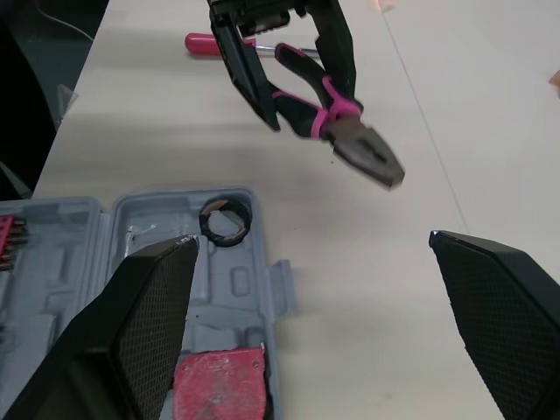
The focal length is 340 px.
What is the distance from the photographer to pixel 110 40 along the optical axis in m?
0.432

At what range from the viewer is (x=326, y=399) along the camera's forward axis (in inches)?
9.35

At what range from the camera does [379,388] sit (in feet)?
0.799

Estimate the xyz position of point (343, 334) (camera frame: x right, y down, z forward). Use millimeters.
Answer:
(45, 96, 261)

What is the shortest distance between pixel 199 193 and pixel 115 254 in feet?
0.273

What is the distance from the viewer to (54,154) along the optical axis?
12.98 inches

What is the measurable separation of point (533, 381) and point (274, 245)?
23.9 centimetres

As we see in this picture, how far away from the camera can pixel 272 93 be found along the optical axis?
0.721ft

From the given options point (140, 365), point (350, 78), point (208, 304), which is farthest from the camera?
point (208, 304)

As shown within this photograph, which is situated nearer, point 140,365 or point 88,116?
point 140,365

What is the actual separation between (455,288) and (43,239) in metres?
0.301

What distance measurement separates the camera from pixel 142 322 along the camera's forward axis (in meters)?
0.065

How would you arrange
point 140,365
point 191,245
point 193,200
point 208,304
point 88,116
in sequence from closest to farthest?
1. point 140,365
2. point 191,245
3. point 208,304
4. point 193,200
5. point 88,116

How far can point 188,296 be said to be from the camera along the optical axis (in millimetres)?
94

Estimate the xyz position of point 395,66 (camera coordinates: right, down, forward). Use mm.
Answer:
(149, -191, 459)

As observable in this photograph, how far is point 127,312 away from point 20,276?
0.261m

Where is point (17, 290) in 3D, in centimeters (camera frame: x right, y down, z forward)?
(-19.8, 6.0, 25.0)

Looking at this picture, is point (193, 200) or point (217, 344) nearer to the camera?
point (217, 344)

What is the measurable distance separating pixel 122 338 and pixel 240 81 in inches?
7.13

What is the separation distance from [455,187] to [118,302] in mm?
360

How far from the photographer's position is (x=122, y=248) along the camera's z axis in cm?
27.4

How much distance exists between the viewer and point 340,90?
0.227 meters

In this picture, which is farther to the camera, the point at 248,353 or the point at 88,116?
the point at 88,116
